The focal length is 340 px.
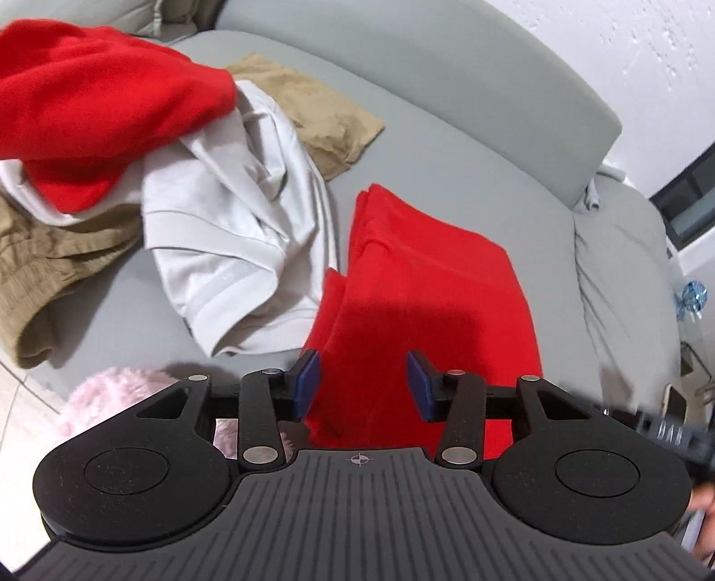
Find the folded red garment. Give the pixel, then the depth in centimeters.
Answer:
(428, 285), 27.3 centimeters

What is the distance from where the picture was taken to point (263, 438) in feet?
0.222

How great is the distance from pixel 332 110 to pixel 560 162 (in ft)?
1.685

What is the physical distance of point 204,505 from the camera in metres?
0.045

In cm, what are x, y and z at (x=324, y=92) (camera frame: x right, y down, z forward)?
(-4.9, -28.0, 41.6)

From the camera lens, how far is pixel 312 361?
0.126 metres

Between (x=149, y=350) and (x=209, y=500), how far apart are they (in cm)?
16.6

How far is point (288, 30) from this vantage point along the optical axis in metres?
0.491

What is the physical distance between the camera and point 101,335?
0.167 m

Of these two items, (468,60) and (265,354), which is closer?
(265,354)

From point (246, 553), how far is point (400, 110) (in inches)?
23.14

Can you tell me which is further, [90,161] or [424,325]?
[424,325]

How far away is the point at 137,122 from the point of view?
0.418ft

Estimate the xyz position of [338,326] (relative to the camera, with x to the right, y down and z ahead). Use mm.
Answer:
(-12, 23, 217)

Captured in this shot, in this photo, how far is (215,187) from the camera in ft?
0.592

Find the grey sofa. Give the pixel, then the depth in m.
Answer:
(446,114), 0.566 m

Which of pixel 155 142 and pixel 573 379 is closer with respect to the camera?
pixel 155 142

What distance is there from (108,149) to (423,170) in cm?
39.3

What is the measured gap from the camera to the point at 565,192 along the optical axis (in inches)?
24.59
